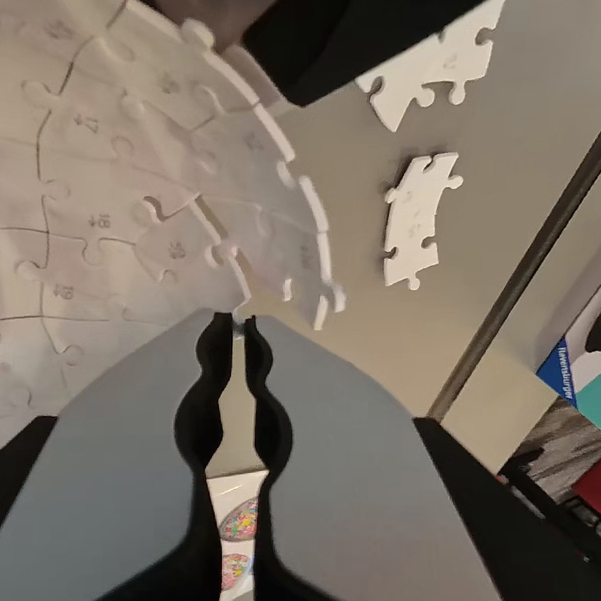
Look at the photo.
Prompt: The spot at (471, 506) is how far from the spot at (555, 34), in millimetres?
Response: Approximately 209 mm

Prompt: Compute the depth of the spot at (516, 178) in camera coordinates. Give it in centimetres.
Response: Approximately 27.7 cm

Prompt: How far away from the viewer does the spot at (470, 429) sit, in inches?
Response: Approximately 17.5 in

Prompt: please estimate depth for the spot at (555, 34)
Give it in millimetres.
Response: Approximately 235 mm

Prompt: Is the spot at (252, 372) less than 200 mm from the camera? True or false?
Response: True

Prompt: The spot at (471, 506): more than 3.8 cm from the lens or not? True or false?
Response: True

